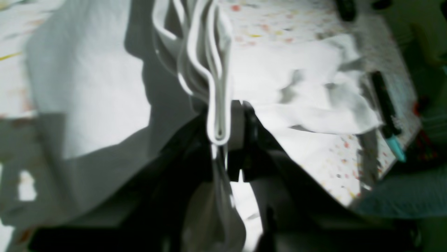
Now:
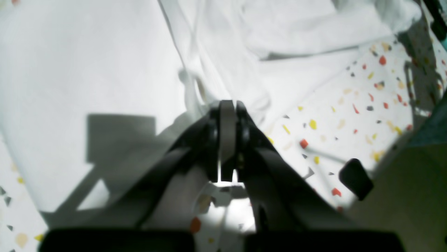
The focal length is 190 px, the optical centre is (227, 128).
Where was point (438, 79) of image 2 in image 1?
[378, 166]
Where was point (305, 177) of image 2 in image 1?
hidden
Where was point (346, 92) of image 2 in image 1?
[326, 161]
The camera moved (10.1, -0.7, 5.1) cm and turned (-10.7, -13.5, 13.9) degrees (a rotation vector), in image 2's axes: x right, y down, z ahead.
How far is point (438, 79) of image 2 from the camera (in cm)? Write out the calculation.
In image 1: (378, 166)
Lens distortion: too large to triangulate
Estimated depth ≈ 26.9 cm
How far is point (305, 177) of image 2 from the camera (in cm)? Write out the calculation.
In image 1: hidden, so can't triangulate
Estimated depth ≈ 19.3 cm
